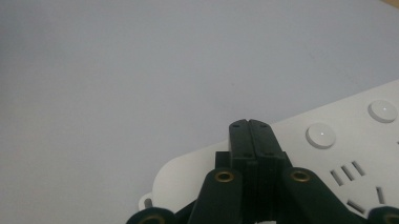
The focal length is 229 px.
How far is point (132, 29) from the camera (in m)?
0.23
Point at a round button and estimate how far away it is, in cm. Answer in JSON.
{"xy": [320, 135], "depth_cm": 11.8}
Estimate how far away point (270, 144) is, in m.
0.08
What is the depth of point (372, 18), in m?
0.24
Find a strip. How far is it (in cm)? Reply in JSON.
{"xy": [378, 152], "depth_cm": 11.5}
